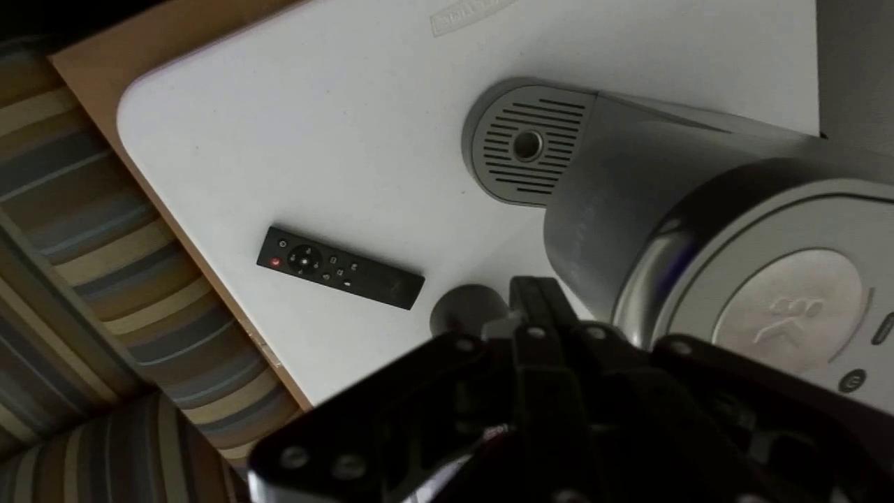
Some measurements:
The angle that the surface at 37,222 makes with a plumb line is 73°.
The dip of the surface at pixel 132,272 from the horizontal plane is 5°.
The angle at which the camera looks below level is 62°.
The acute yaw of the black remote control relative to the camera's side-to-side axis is 26°.
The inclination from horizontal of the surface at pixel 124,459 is 58°.
